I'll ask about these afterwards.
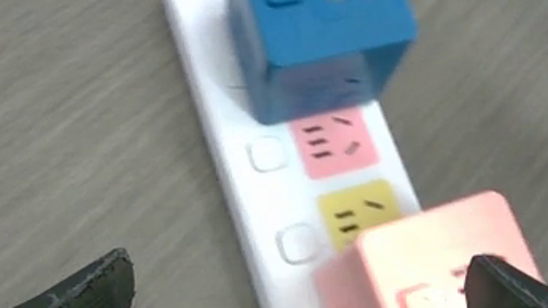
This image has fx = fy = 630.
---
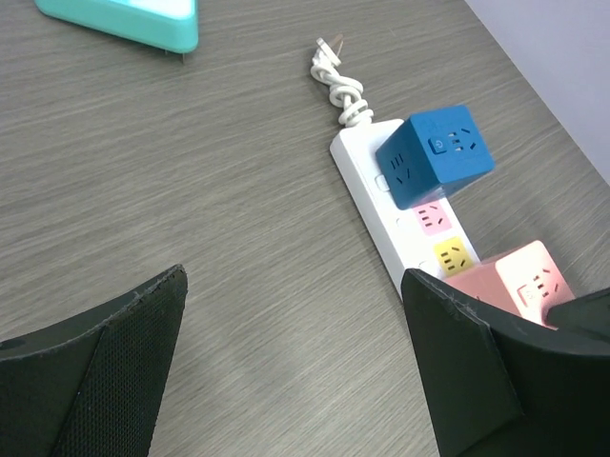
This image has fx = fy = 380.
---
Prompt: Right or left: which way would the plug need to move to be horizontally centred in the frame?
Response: left

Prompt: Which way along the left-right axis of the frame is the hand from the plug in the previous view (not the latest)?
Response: left

